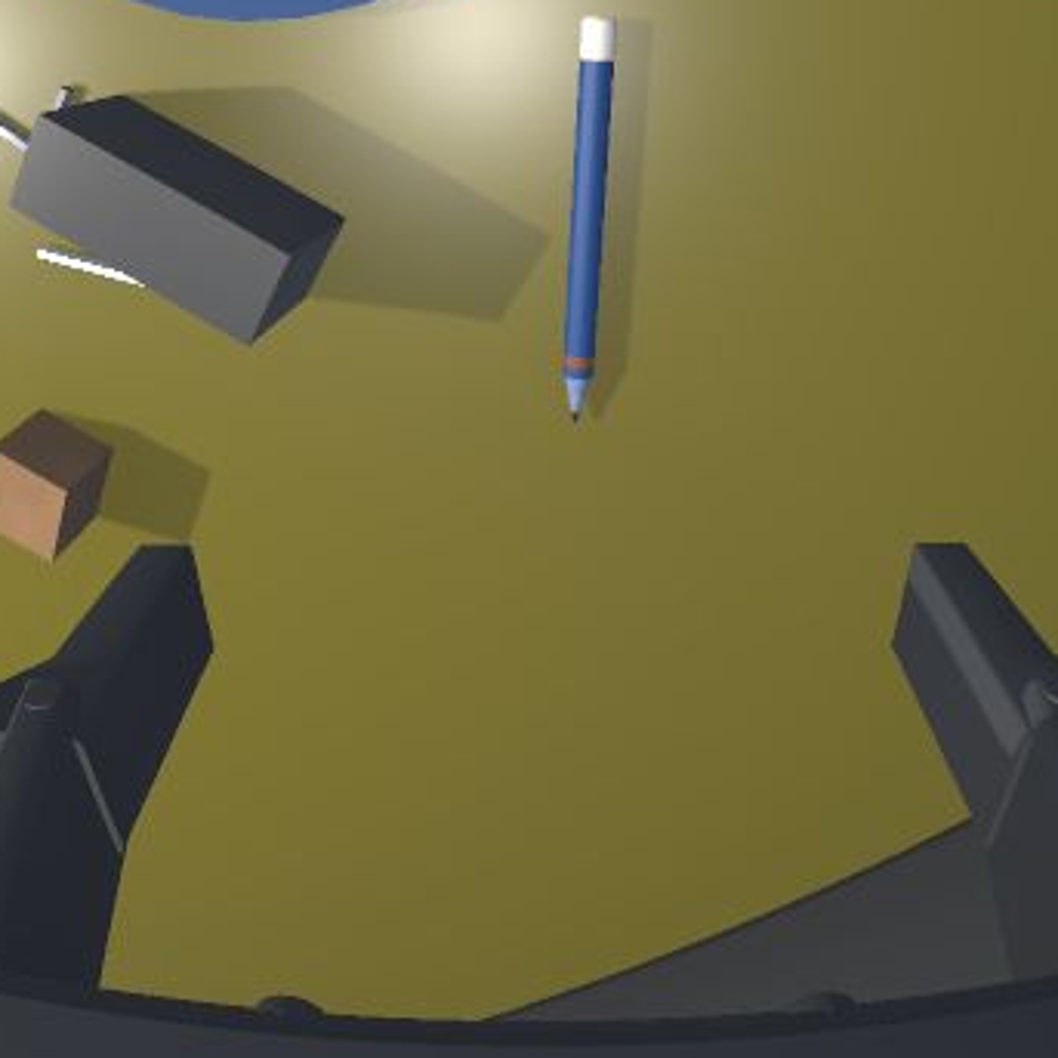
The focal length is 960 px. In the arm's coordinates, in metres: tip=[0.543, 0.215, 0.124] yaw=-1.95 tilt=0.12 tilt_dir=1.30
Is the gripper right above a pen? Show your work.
Pen: at (587, 205)
Spot straight below the gripper: (623, 268)
Gap right in the image ~ -0.011 m
Gap up in the image ~ 0.022 m
Image right, in the arm's axes = (cos(yaw), sin(yaw)) = (cos(-1.95), sin(-1.95)) = (-0.370, -0.929)
Image up, in the arm's axes = (-sin(yaw), cos(yaw)) = (0.929, -0.370)
Move = gap right * image right + gap up * image up = -0.011 * (-0.370, -0.929) + 0.022 * (0.929, -0.370) = (0.025, 0.002) m
Target = tip + move = (0.543, 0.215) + (0.025, 0.002) = (0.568, 0.217) m
Distance to move = sqrt(0.025**2 + 0.002**2) = 0.025 m
Lined up (within 0.02 m)? 0.025 >= 0.02, so no
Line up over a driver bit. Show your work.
Driver bit: at (81, 263)
Spot straight below the gripper: (623, 268)
Gap right in the image ~ -0.185 m
Gap up in the image ~ 0.004 m
Image right, in the arm's axes = (cos(yaw), sin(yaw)) = (cos(-1.95), sin(-1.95)) = (-0.370, -0.929)
Image up, in the arm's axes = (-sin(yaw), cos(yaw)) = (0.929, -0.370)
Move = gap right * image right + gap up * image up = -0.185 * (-0.370, -0.929) + 0.004 * (0.929, -0.370) = (0.072, 0.170) m
Target = tip + move = (0.543, 0.215) + (0.072, 0.170) = (0.615, 0.385) m
Distance to move = sqrt(0.072**2 + 0.170**2) = 0.185 m
Lined up to begin with (within 0.02 m)? 0.185 >= 0.02, so no
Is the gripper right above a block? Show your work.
Block: at (174, 214)
Spot straight below the gripper: (623, 268)
Gap right in the image ~ -0.120 m
Gap up in the image ~ 0.028 m
Image right, in the arm's axes = (cos(yaw), sin(yaw)) = (cos(-1.95), sin(-1.95)) = (-0.370, -0.929)
Image up, in the arm's axes = (-sin(yaw), cos(yaw)) = (0.929, -0.370)
Move = gap right * image right + gap up * image up = -0.120 * (-0.370, -0.929) + 0.028 * (0.929, -0.370) = (0.070, 0.101) m
Target = tip + move = (0.543, 0.215) + (0.070, 0.101) = (0.613, 0.316) m
Distance to move = sqrt(0.070**2 + 0.101**2) = 0.123 m
Lined up (within 0.02 m)? 0.123 >= 0.02, so no
